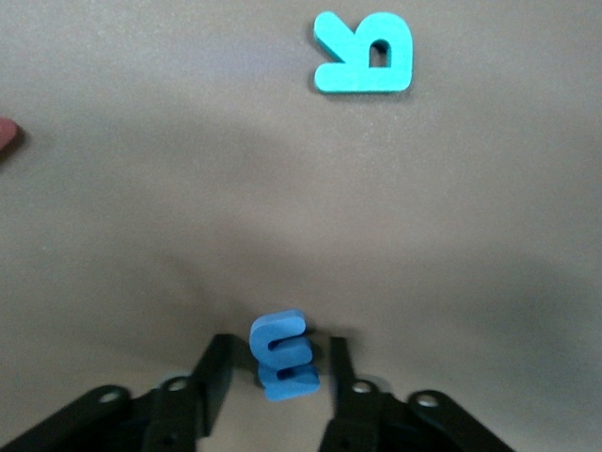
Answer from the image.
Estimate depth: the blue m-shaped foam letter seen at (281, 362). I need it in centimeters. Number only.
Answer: 14.7
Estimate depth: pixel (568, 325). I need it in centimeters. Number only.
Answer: 16.1
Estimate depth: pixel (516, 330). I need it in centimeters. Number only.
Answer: 16.1
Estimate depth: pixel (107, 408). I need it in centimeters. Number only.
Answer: 10.3
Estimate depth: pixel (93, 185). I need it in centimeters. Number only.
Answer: 13.7
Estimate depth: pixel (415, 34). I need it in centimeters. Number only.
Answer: 13.1
